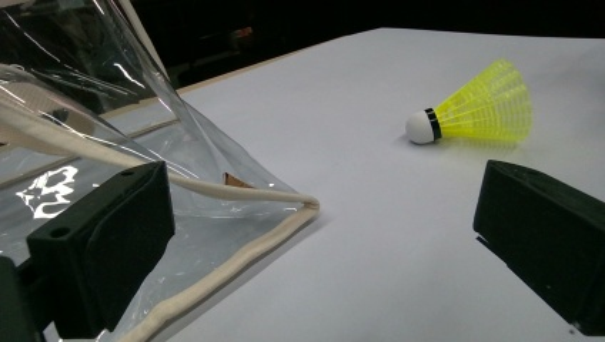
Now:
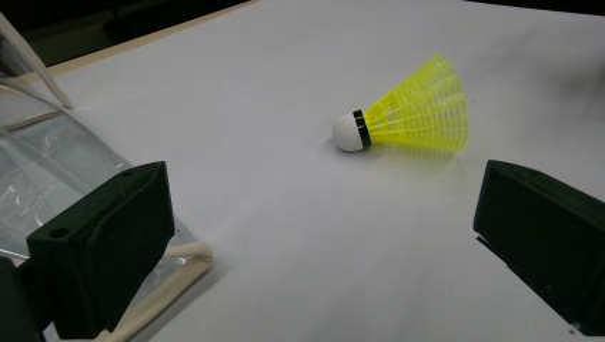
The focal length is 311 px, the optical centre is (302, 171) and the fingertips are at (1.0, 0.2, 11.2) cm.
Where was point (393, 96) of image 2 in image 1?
[460, 94]
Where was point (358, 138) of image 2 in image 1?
[430, 130]
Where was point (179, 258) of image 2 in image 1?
[288, 208]
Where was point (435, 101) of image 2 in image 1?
[499, 93]
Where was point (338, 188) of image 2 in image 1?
[415, 169]
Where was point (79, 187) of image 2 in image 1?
[187, 175]
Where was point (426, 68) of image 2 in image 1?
[489, 70]
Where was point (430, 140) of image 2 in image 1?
[495, 129]
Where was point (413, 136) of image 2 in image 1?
[479, 125]
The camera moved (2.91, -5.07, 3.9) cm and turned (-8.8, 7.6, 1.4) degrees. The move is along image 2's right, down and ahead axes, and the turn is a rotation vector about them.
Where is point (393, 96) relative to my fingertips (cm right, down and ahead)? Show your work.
Match in image 1: (460, 94)
Lens distortion: small
Corrected for the turn = (460, 94) rotated by (8.8, -7.6, -1.4) degrees = (415, 43)
Disparity in y = 43 - 96 = -53 px
Pixels from centre = 43 - 171 = -128 px
Depth = (focal length * move down - pixels from centre * move ahead) / disparity = (311 * (-5.07) - (-128) * 3.9) / (-53) = (-1576.77 - (-499.2)) / (-53) = -1077.57 / (-53) = 20.3 cm
Right of the camera = (x - centre x) * depth / focal length = (393 - 302) * 20.3 / 311 = 5.9 cm
Down from the camera = (y - centre y) * depth / focal length = (96 - 171) * 20.3 / 311 = -4.9 cm
From the fingertips = (right, down, depth) - fingertips = (5.9, -4.9, 20.3) - (1.0, 0.2, 11.2) = (4.9, -5.1, 9.1) cm
Between the fingers? no
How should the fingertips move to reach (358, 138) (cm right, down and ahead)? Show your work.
Match in image 1: (430, 130)
Lens distortion: small
Corrected for the turn = (430, 130) rotated by (8.8, -7.6, -1.4) degrees = (386, 80)
Disparity in y = 80 - 138 = -58 px
Pixels from centre = 80 - 171 = -91 px
Depth = (focal length * move down - pixels from centre * move ahead) / disparity = (311 * (-5.07) - (-91) * 3.9) / (-58) = (-1576.77 - (-354.9)) / (-58) = -1221.87 / (-58) = 21.1 cm
Right of the camera = (x - centre x) * depth / focal length = (358 - 302) * 21.1 / 311 = 3.8 cm
Down from the camera = (y - centre y) * depth / focal length = (138 - 171) * 21.1 / 311 = -2.2 cm
From the fingertips = (right, down, depth) - fingertips = (3.8, -2.2, 21.1) - (1.0, 0.2, 11.2) = (2.8, -2.4, 9.9) cm
Between the fingers? no
